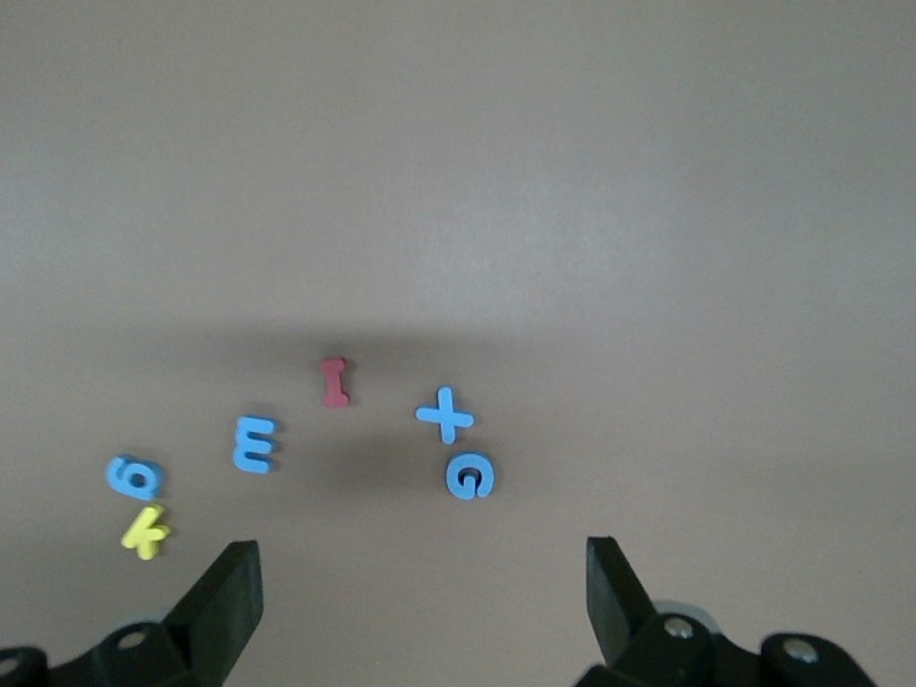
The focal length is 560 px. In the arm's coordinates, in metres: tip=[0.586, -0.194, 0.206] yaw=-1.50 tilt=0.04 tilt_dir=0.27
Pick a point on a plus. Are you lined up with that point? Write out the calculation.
Plus: pixel (450, 418)
Going straight down, the gripper lands at: (444, 413)
Offset right in the picture ~ 0.003 m
Offset up in the picture ~ -0.004 m
Picture right, in the arm's axes = (cos(yaw), sin(yaw)) = (cos(-1.50), sin(-1.50)) = (0.071, -0.997)
Picture up, in the arm's axes = (-sin(yaw), cos(yaw)) = (0.997, 0.071)
Move = offset right * picture right + offset up * picture up = 0.003 * (0.071, -0.997) + (-0.004) * (0.997, 0.071) = (-0.004, -0.003) m
New position = tip + move = (0.586, -0.194) + (-0.004, -0.003) = (0.582, -0.197) m
Distance to move = sqrt((-0.004)**2 + (-0.003)**2) = 0.005 m
Lined up (within 0.02 m)? 0.005 < 0.02, so yes
